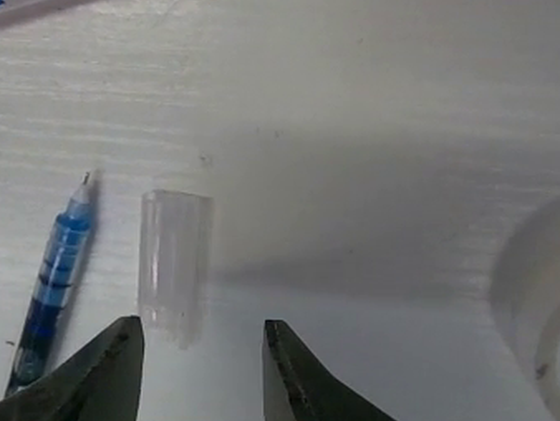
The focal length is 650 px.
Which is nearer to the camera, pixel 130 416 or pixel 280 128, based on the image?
pixel 130 416

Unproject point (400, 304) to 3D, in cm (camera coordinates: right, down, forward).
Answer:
(3.1, 2.5, 17.3)

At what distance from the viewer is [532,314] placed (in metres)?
0.168

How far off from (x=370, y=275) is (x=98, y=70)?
8.6cm

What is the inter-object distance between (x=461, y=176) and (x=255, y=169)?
0.050m

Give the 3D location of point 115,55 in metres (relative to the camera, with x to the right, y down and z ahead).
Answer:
(-0.040, -0.037, 0.156)

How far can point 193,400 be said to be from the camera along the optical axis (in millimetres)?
185

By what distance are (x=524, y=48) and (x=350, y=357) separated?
0.088 meters

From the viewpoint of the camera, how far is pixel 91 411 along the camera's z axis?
0.097 metres

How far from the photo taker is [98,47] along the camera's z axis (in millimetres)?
155

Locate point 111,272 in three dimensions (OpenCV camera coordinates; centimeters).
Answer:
(-4.6, 1.7, 17.3)

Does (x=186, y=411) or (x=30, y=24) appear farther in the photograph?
(x=186, y=411)

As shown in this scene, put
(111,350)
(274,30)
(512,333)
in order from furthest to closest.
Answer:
(512,333) > (274,30) > (111,350)

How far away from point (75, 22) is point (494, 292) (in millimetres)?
124

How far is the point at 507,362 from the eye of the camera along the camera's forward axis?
6.98 inches

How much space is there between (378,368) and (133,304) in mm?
70

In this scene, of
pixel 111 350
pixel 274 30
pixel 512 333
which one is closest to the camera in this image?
pixel 111 350

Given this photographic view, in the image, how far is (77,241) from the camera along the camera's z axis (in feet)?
0.543

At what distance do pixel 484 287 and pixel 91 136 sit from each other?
10.7cm

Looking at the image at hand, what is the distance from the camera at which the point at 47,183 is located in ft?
0.544

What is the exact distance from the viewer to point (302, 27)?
6.02 inches

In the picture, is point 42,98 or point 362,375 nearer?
point 42,98

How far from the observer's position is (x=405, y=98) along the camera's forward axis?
15.7 cm
